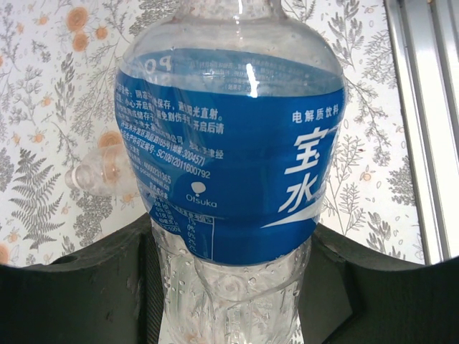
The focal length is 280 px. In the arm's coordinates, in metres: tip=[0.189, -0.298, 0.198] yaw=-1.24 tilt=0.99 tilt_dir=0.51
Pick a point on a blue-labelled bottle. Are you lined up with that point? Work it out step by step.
Blue-labelled bottle: pixel (229, 165)
Where the gripper would land, going straight down: (229, 207)
Offset right in the image ~ 0.025 m
Offset up in the image ~ 0.011 m
Image right, in the arm's axes = (cos(yaw), sin(yaw)) = (cos(-1.24), sin(-1.24)) = (0.325, -0.946)
Image up, in the arm's axes = (-sin(yaw), cos(yaw)) = (0.946, 0.325)
Move = offset right * image right + offset up * image up = 0.025 * (0.325, -0.946) + 0.011 * (0.946, 0.325) = (0.019, -0.020) m
Target = tip + move = (0.189, -0.298) + (0.019, -0.020) = (0.208, -0.318) m
Distance to move = sqrt(0.019**2 + (-0.020)**2) = 0.028 m
Lined up (within 0.02 m)? 0.028 >= 0.02, so no
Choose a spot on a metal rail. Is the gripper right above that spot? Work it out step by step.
Metal rail: pixel (423, 129)
Where the gripper would land, going straight down: (229, 207)
Offset right in the image ~ 0.162 m
Offset up in the image ~ 0.082 m
Image right, in the arm's axes = (cos(yaw), sin(yaw)) = (cos(-1.24), sin(-1.24)) = (0.325, -0.946)
Image up, in the arm's axes = (-sin(yaw), cos(yaw)) = (0.946, 0.325)
Move = offset right * image right + offset up * image up = 0.162 * (0.325, -0.946) + 0.082 * (0.946, 0.325) = (0.130, -0.127) m
Target = tip + move = (0.189, -0.298) + (0.130, -0.127) = (0.319, -0.425) m
Distance to move = sqrt(0.130**2 + (-0.127)**2) = 0.182 m
Lined up (within 0.02 m)? 0.182 >= 0.02, so no
